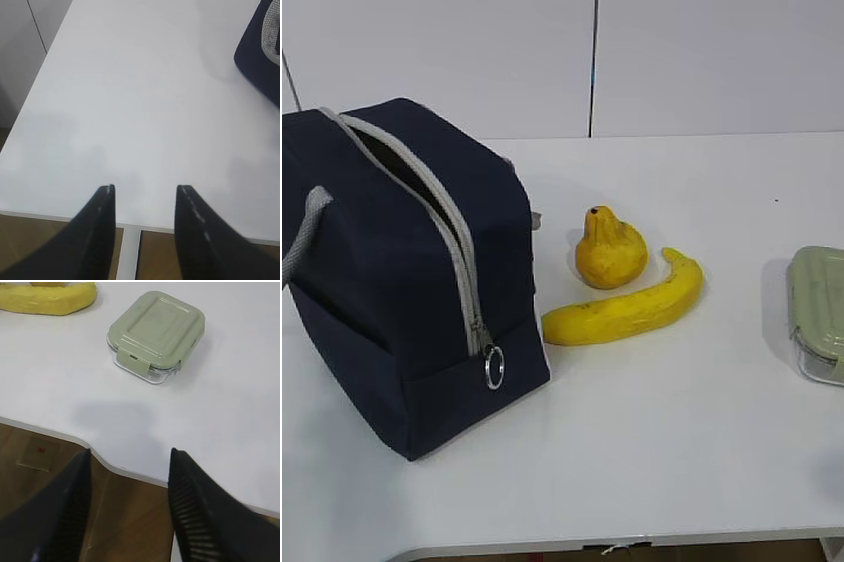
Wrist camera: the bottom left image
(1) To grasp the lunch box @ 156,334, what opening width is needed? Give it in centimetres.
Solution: Around 10.9 cm.
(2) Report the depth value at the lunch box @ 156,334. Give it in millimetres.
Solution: Around 383 mm.
